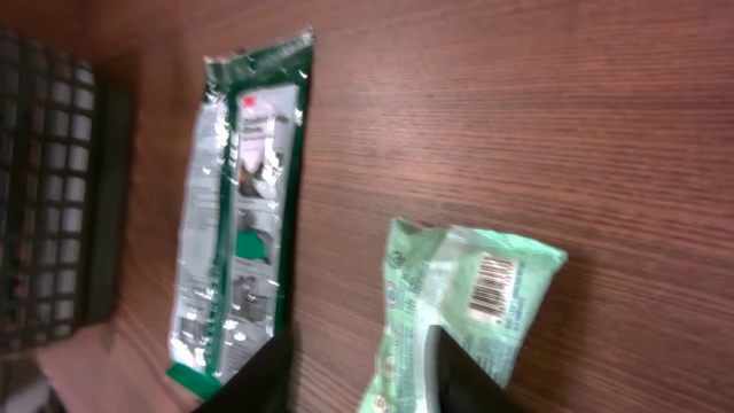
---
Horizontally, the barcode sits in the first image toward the right.
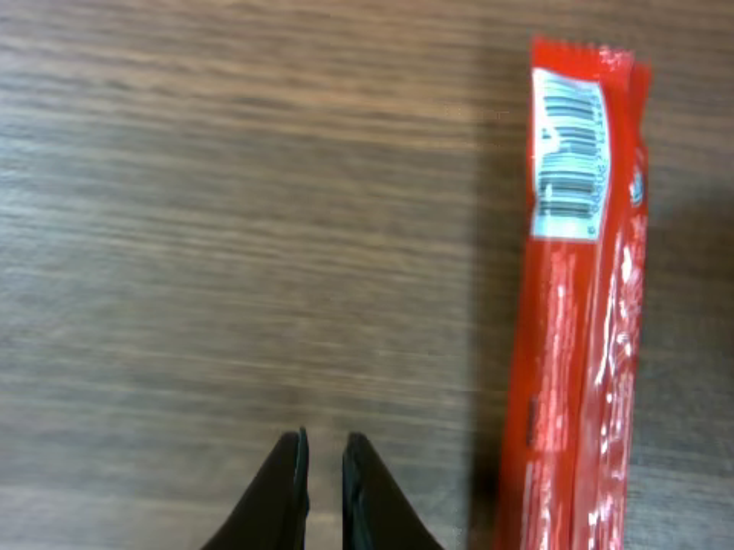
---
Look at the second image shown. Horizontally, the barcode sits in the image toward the right.
